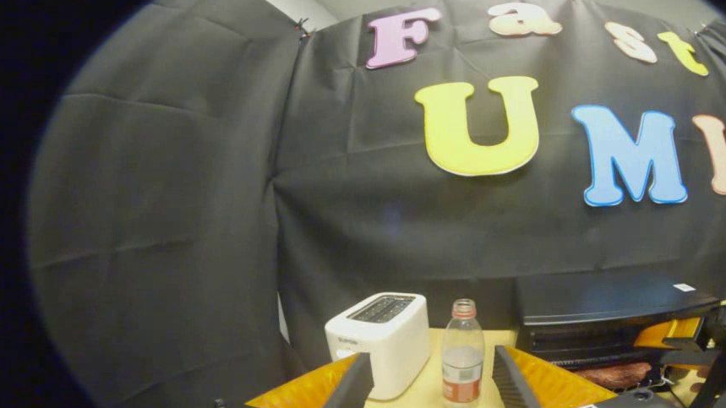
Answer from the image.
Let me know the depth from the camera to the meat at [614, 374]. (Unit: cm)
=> 18.2cm
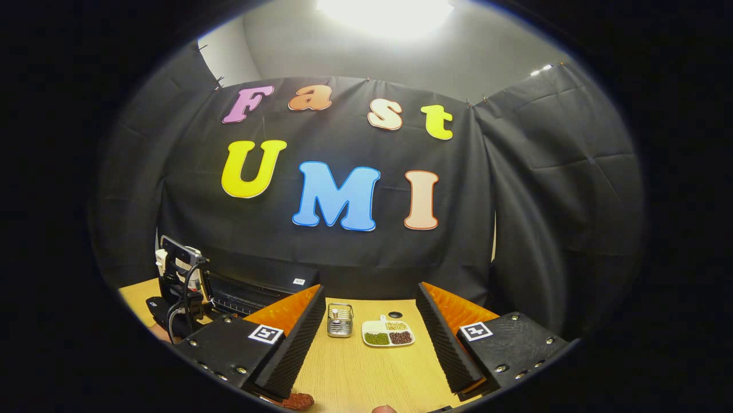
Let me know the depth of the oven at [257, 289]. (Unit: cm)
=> 34.6cm
